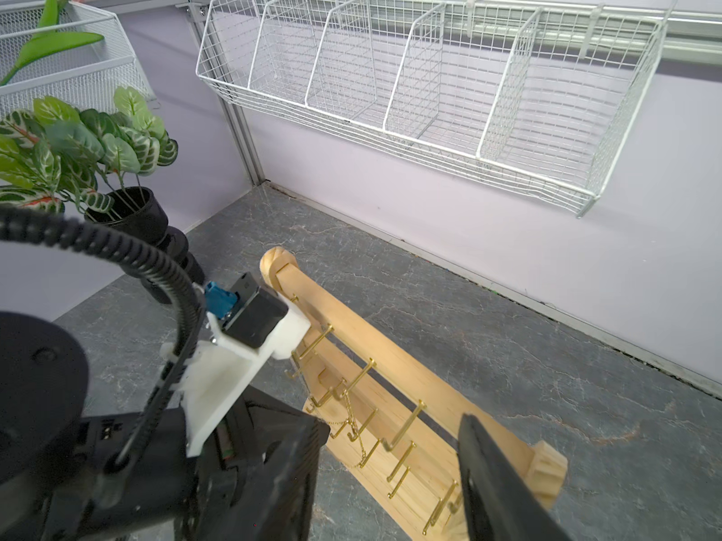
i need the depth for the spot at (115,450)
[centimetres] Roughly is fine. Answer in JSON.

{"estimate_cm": 16}

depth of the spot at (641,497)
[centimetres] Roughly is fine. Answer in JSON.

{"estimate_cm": 34}

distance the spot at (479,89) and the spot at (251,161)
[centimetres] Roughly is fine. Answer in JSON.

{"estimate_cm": 62}

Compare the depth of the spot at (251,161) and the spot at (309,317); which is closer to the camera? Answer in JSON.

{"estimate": "spot at (309,317)"}

